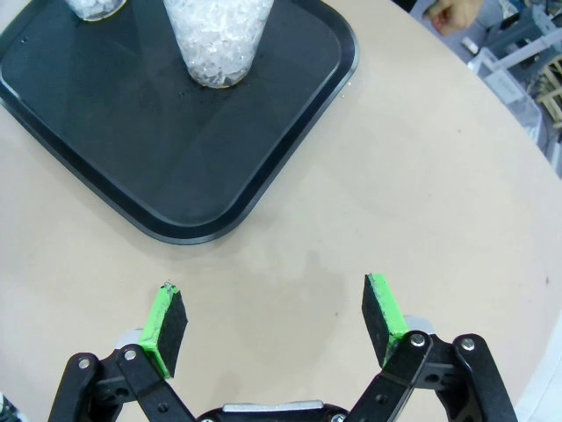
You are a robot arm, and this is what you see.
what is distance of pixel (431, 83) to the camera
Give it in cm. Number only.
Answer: 29.8
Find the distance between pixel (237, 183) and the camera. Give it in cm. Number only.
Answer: 25.5
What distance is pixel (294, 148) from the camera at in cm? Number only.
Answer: 26.0
